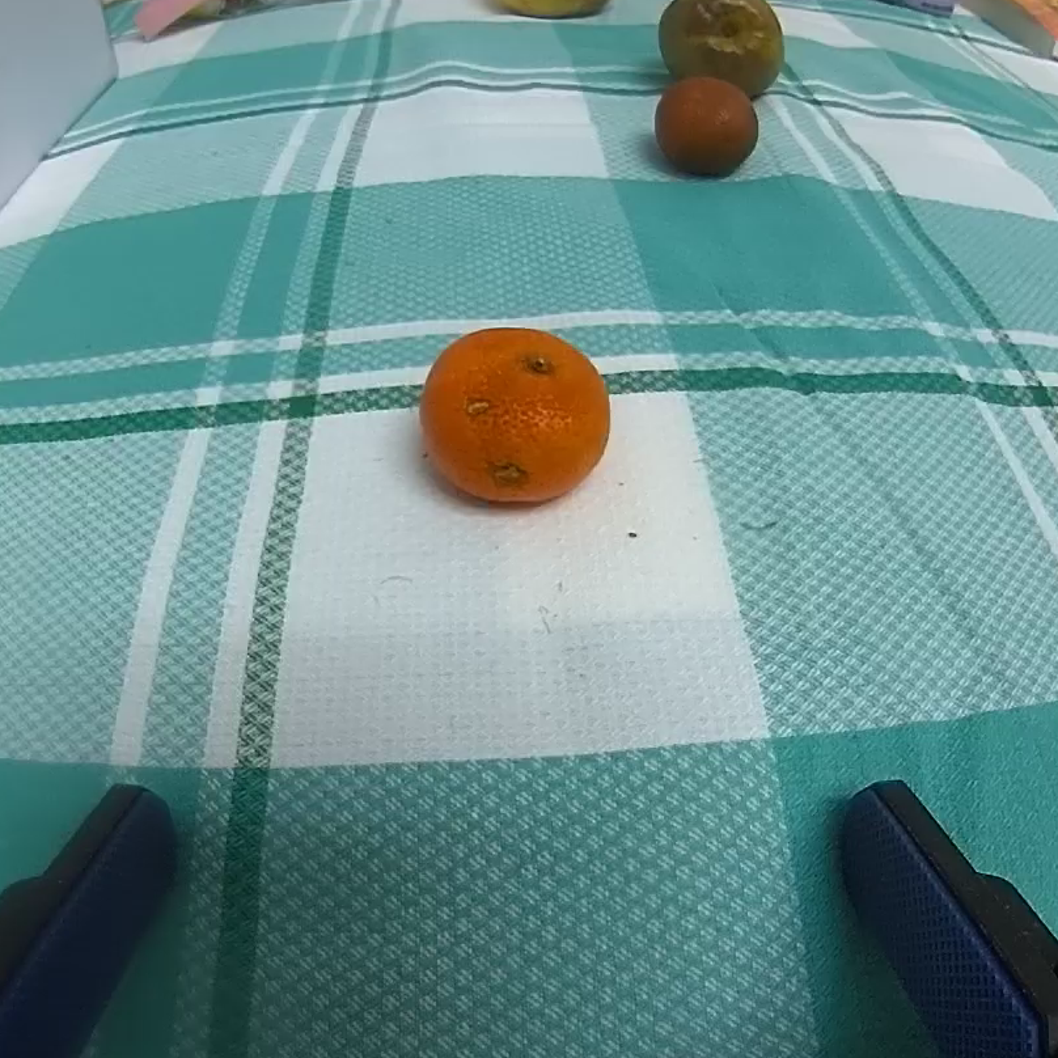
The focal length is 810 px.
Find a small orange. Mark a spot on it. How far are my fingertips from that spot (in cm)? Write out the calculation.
Where the fingertips would meet: pixel (496, 776), depth: about 13.1 cm
Small orange: pixel (512, 406), depth: about 13.0 cm
Forward = object depth - fingertip depth = 13.0 - 13.1 = -0.1 cm
Right of the fingertips: about 0.3 cm
Down from the fingertips: about -6.1 cm
Total distance = sqrt(forward^2 + right^2 + down^2) = sqrt((-0.1)^2 + 0.3^2 + (-6.1)^2) = 6.1 cm
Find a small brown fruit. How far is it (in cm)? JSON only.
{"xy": [702, 117], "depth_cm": 20.4}
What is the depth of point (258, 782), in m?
0.115
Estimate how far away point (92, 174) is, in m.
0.246
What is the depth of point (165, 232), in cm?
21.1
